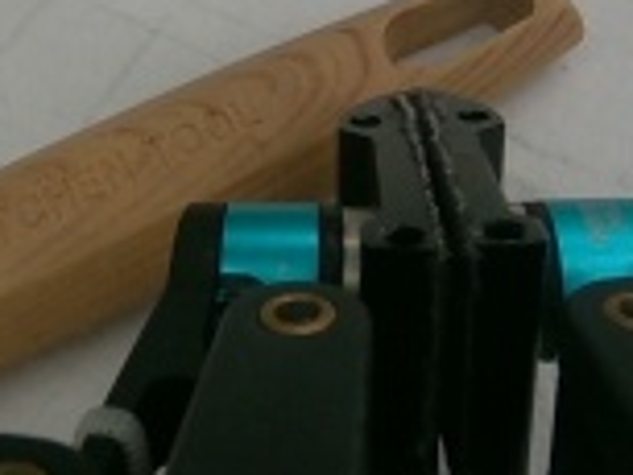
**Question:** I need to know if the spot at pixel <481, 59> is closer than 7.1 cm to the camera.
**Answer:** No.

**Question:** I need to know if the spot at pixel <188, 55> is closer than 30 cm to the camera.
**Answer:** Yes.

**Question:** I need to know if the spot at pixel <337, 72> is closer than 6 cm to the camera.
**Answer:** No.

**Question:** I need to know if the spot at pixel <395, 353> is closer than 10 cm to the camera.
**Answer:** Yes.

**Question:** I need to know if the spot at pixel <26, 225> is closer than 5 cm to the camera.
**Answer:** No.

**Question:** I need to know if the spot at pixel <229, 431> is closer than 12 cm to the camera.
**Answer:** Yes.

